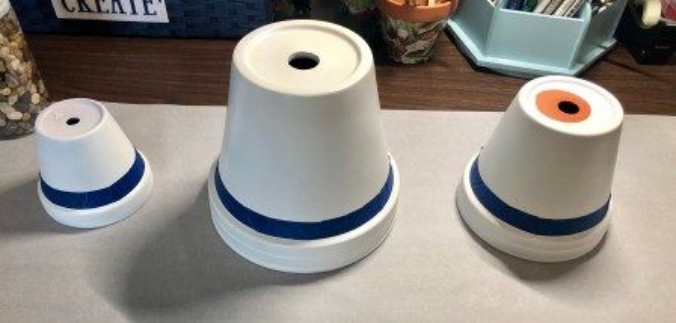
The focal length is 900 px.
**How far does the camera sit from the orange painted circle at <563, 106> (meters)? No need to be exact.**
0.70 m

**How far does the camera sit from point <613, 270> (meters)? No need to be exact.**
0.73 m

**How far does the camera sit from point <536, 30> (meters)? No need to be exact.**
0.90 m

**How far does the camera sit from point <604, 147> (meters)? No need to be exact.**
0.68 m

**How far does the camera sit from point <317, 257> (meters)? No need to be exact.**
0.71 m

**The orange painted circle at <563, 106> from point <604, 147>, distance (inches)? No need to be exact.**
2 in

